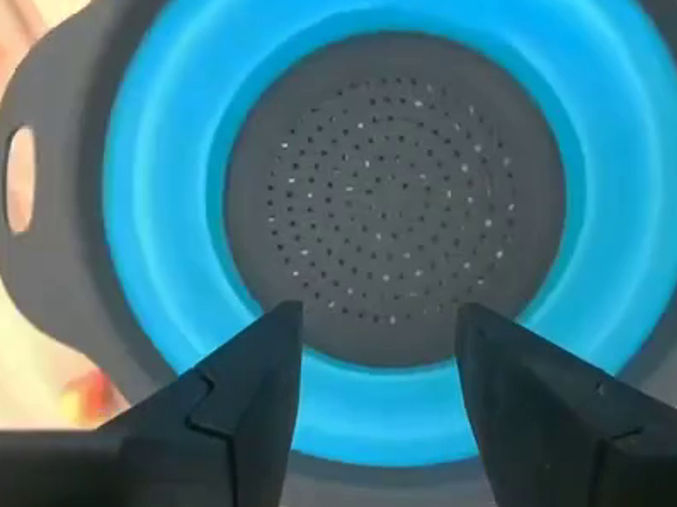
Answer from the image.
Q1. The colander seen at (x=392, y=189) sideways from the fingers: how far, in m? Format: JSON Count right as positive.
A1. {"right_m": 0.012}

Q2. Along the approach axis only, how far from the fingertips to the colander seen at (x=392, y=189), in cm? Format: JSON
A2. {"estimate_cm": 12.7}

